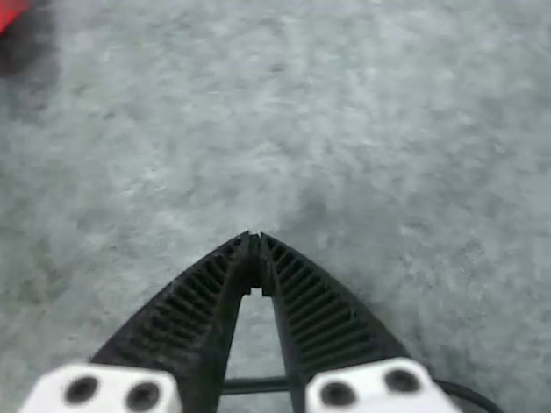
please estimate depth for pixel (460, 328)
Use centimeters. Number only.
13.5
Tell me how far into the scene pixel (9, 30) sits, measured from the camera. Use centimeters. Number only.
14.9
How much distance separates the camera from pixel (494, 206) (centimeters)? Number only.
13.6
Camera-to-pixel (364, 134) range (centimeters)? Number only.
14.0
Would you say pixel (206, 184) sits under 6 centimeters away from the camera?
no
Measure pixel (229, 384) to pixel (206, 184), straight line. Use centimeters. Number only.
7.1
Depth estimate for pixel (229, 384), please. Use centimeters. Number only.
14.1
